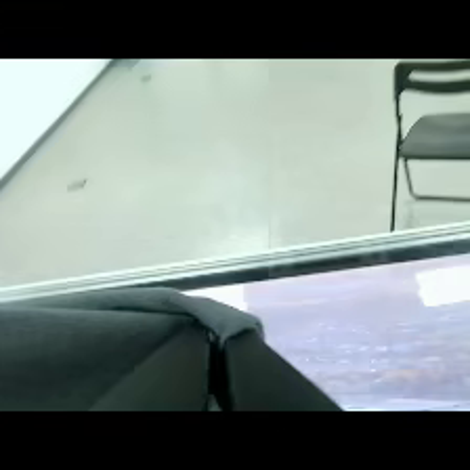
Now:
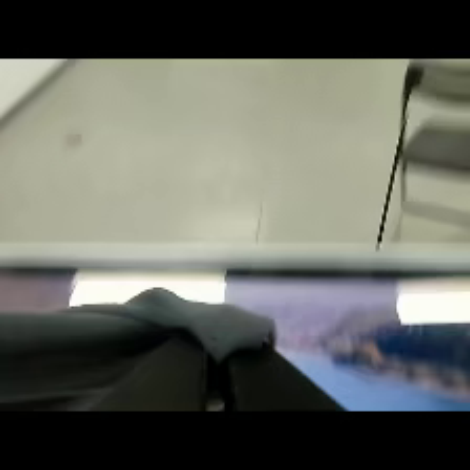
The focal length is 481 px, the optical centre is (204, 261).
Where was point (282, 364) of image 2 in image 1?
on the gripper
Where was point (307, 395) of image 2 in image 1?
on the gripper
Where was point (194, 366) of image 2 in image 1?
on the gripper
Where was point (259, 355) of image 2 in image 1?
on the gripper
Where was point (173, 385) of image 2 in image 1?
on the gripper
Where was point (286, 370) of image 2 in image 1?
on the gripper
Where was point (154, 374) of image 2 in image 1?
on the gripper
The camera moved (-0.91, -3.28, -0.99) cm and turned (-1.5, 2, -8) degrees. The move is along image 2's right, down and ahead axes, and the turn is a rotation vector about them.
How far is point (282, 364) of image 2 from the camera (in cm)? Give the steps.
In image 1: it moves with the camera, so can't triangulate
Depth ≈ 12.1 cm
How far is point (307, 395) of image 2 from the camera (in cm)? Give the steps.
In image 1: it moves with the camera, so can't triangulate
Depth ≈ 10.5 cm
